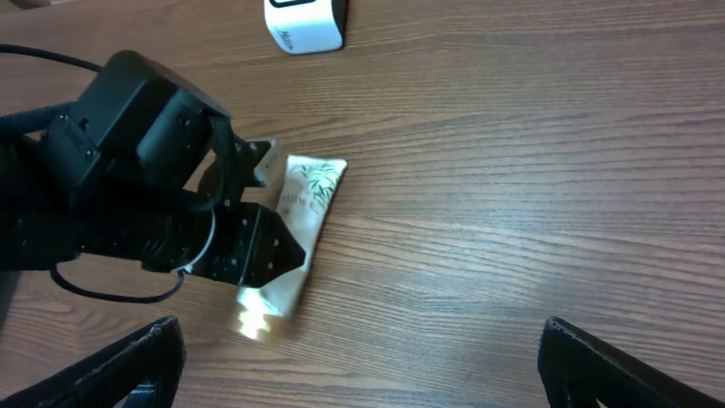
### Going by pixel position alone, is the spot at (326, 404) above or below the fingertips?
The spot at (326, 404) appears below the fingertips in the picture.

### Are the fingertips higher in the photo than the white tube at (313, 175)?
No.

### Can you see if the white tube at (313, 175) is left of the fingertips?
Yes

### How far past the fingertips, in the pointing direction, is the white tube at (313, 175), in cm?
About 33.5 cm along the axis.

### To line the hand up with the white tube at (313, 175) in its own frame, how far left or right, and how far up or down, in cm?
Go 5.6 cm to the left and 8.0 cm down.

